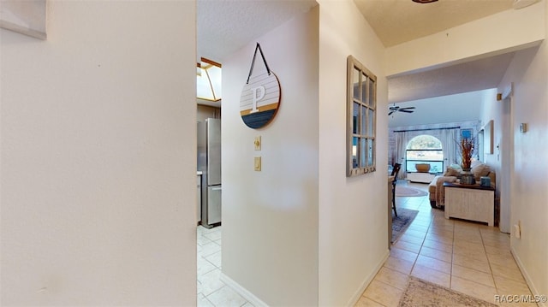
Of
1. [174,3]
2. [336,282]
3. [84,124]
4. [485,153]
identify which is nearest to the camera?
[84,124]

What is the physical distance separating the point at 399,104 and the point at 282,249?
784 cm

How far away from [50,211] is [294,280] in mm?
1432

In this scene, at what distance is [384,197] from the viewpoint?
243 cm

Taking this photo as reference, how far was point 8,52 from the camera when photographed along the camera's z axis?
1.20 ft

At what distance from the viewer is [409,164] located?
364 inches

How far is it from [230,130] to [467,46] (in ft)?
7.47

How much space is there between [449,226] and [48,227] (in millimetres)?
4793

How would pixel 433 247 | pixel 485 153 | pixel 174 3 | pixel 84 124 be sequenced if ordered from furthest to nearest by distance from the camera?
pixel 485 153
pixel 433 247
pixel 174 3
pixel 84 124

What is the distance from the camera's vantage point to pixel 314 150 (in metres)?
1.36

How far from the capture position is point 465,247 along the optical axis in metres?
2.81

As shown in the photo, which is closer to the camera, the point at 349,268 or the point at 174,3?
the point at 174,3

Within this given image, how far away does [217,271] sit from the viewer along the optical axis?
2266 millimetres

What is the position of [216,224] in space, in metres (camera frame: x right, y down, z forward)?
(-0.98, 1.21, 3.68)

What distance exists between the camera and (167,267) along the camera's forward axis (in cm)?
57

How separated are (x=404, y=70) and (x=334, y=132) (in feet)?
4.67

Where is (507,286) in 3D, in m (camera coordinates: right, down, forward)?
(2.14, 1.22, 1.99)

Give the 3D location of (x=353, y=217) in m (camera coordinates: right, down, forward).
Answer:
(0.64, 0.52, 1.75)

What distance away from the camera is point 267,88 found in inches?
65.1

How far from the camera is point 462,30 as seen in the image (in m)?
1.98

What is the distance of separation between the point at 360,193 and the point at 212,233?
2.44m

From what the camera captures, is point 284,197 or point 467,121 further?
point 467,121

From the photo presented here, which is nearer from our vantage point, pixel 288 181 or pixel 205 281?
pixel 288 181
